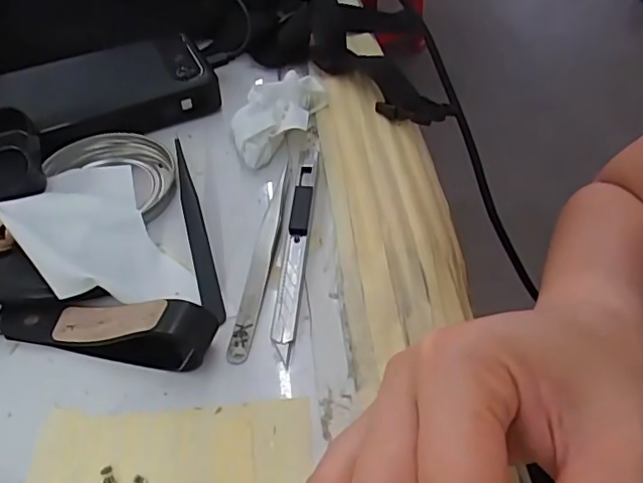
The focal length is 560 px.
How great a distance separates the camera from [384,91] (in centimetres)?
36.2

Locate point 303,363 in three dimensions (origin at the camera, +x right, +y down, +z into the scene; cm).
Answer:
(-0.8, 5.4, 24.7)

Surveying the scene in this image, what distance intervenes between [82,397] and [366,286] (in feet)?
0.450

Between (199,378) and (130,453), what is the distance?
0.041 metres

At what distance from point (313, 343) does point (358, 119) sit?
0.164m

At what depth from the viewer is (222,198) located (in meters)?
0.325

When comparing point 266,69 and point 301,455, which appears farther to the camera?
point 266,69

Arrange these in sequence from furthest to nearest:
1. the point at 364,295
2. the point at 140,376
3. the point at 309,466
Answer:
the point at 364,295, the point at 140,376, the point at 309,466

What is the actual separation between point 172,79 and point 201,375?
19.8cm

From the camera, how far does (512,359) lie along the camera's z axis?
5.88 inches

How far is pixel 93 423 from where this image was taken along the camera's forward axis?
22.7cm

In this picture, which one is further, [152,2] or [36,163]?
[152,2]

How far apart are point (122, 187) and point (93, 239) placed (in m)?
0.044

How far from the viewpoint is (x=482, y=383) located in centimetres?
14.5

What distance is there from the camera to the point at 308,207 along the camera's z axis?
0.305 meters

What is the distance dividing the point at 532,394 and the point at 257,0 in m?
0.360

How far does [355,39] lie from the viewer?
435 millimetres

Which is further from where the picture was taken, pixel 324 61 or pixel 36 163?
pixel 324 61

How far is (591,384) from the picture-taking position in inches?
5.92

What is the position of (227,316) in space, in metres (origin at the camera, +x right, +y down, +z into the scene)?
(-0.044, 0.035, 0.264)

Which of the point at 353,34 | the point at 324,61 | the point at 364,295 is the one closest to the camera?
the point at 364,295

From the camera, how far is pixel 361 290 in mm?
270

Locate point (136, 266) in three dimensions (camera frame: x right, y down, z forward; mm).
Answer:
(-92, 12, 275)
